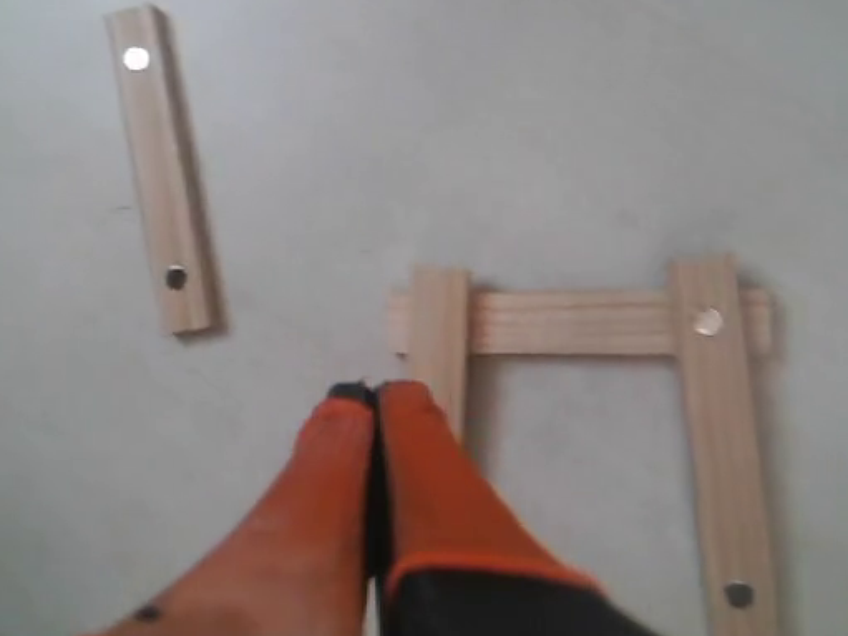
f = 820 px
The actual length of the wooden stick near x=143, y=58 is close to 4.3 inches.
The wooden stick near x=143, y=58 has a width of 0.8 inches.
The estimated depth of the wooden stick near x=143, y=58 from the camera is 10.8 inches.
